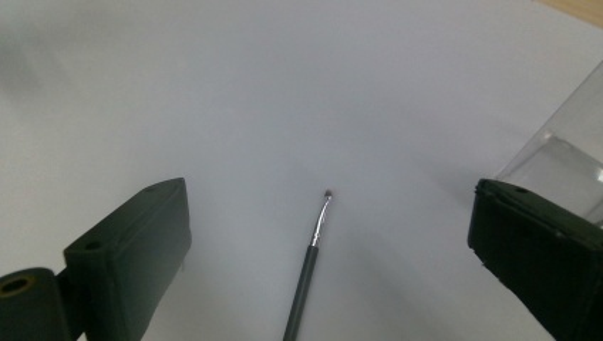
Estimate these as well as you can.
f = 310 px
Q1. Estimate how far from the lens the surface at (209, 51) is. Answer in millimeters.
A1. 258 millimeters

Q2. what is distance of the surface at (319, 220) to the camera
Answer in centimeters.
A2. 17.1 centimeters

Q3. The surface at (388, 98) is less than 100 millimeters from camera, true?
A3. nope

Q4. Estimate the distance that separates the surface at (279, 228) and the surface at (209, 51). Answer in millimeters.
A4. 170 millimeters

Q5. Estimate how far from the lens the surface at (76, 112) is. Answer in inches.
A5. 9.2 inches

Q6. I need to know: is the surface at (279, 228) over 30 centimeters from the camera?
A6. nope

